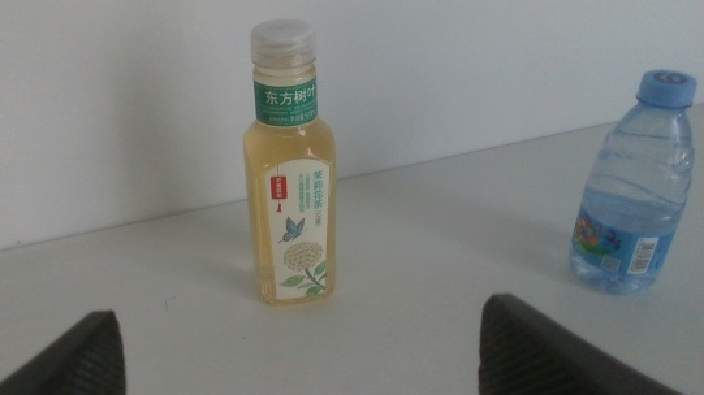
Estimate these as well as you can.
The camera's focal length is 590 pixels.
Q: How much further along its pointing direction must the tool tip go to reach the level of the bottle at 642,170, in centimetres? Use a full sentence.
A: For the fingertips to be even with the bottle at 642,170, the arm must advance 26.3 centimetres.
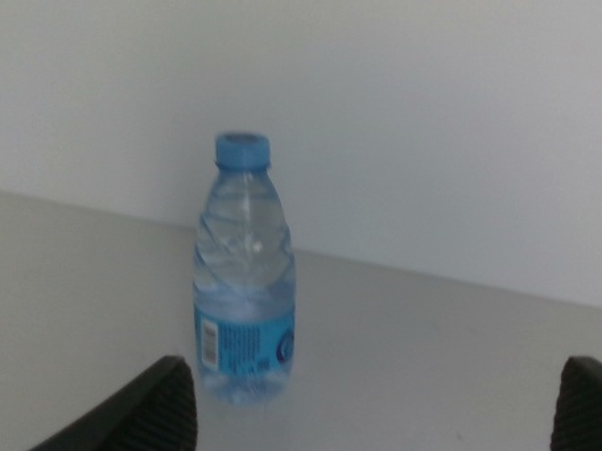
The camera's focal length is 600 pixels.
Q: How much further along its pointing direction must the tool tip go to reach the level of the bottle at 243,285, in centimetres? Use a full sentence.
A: For the fingertips to be even with the bottle at 243,285, the arm must advance 22.5 centimetres.
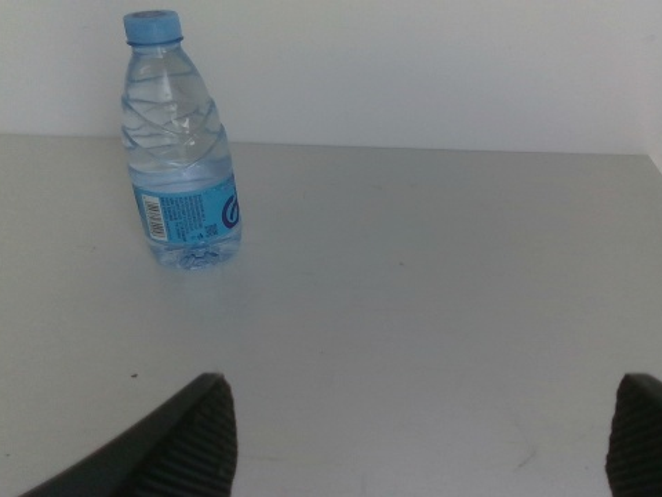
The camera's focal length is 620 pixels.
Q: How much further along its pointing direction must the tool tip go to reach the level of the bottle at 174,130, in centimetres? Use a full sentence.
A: For the fingertips to be even with the bottle at 174,130, the arm must advance 28.7 centimetres.
